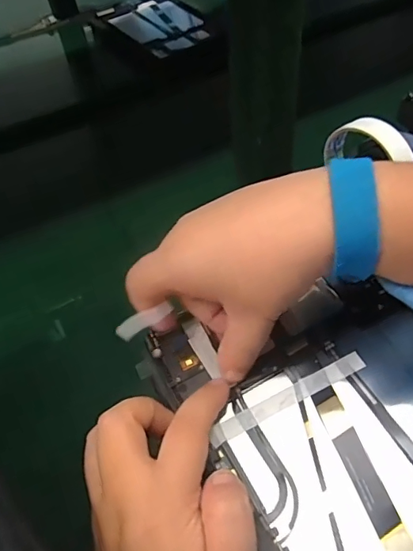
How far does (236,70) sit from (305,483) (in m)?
0.304

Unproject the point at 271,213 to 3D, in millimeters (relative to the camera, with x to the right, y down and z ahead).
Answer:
(29, -27, 202)

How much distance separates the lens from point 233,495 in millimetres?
209

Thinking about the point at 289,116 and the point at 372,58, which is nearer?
the point at 289,116

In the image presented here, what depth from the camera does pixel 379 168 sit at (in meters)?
0.202

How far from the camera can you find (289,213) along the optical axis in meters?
0.201

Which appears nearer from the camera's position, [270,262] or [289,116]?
[270,262]

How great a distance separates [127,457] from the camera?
22.2cm

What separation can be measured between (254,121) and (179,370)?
0.225 m

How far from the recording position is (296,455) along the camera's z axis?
0.233 metres

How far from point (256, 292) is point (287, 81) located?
222mm

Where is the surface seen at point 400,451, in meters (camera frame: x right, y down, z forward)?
(0.095, 0.086, 0.225)

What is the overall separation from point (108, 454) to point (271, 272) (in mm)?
116

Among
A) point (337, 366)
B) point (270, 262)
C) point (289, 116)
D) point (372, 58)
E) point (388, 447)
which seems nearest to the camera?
point (270, 262)

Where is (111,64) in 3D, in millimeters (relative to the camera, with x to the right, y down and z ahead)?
(-181, -406, 901)

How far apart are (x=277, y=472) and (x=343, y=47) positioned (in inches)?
52.19

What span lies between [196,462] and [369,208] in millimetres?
139

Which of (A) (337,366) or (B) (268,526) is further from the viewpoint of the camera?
(A) (337,366)

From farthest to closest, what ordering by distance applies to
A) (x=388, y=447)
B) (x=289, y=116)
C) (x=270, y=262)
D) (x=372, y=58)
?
(x=372, y=58) > (x=289, y=116) > (x=388, y=447) > (x=270, y=262)

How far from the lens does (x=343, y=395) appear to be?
0.247 meters

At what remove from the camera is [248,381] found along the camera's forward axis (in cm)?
25.8

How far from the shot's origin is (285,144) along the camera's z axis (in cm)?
39.9

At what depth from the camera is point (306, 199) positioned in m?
0.201
